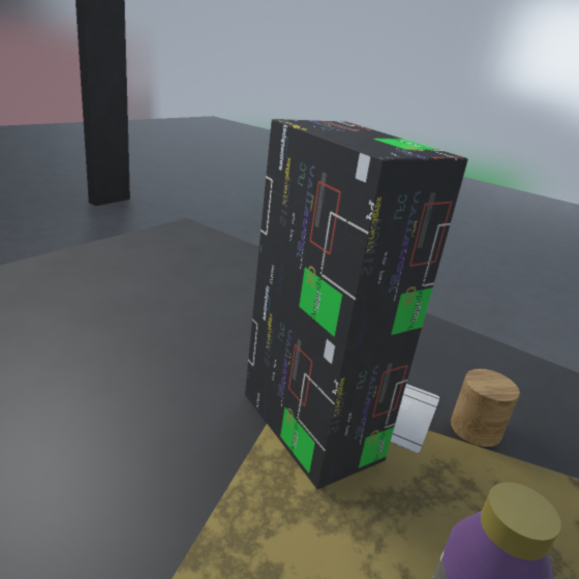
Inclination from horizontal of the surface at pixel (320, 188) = 90 deg
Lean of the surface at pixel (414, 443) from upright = 90 deg
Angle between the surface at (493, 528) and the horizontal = 90 deg
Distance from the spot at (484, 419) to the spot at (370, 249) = 0.215 meters
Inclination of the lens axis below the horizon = 26 deg
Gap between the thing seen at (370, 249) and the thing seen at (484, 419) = 0.080 meters
